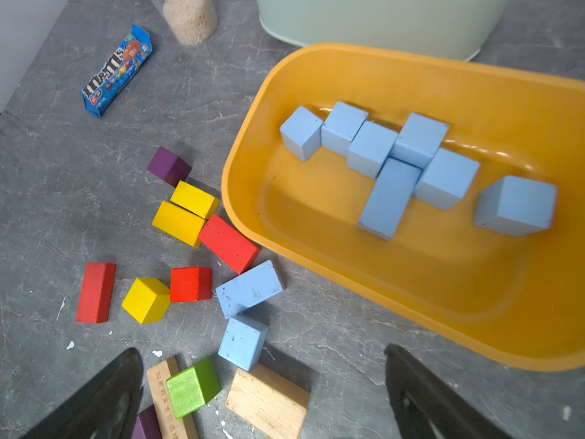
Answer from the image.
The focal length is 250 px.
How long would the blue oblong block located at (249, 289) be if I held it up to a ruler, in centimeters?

6.0 centimeters

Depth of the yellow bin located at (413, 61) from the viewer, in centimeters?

17.8 centimeters

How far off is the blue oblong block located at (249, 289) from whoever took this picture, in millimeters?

224 millimeters

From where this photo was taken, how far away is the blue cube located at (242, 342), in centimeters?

20.1 centimeters

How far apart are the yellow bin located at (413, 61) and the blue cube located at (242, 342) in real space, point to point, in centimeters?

23.8 centimeters

